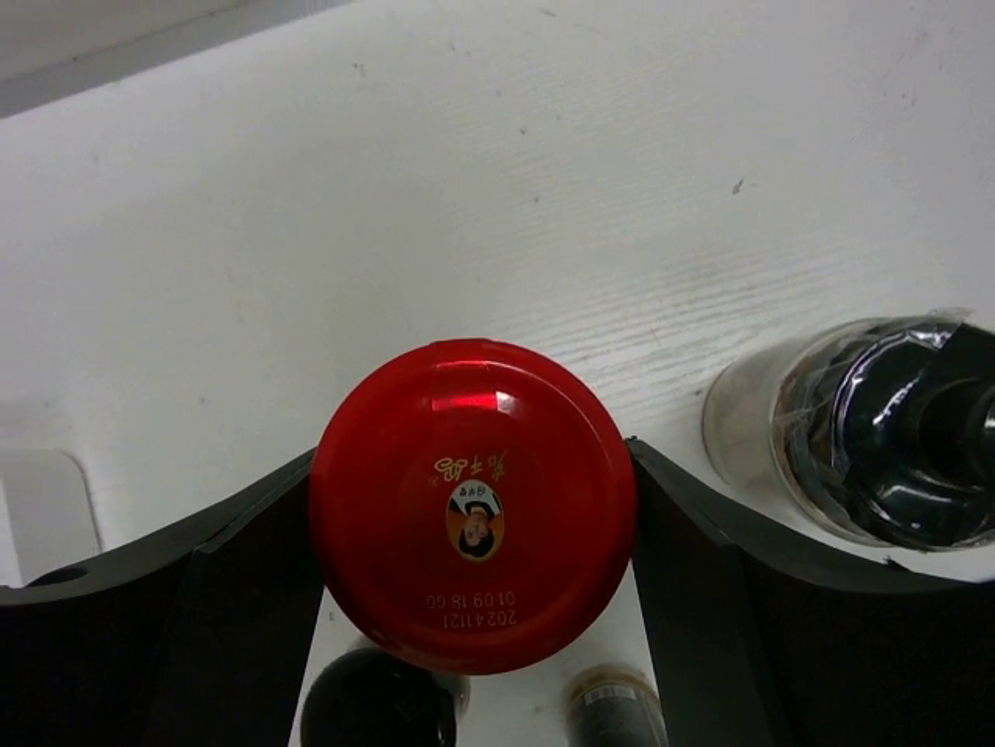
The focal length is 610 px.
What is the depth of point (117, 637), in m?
0.064
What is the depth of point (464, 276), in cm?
27.0
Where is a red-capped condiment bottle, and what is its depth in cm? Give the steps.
Pixel: (474, 486)
Opposite edges: (472, 340), (472, 673)
Apparent size = 673 - 340 = 333 px
True size ≈ 6.6 cm
Distance from the camera = focal length × true size / apparent size = 610 × 6.6 / 333 = 12.1 cm
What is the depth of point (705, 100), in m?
0.268
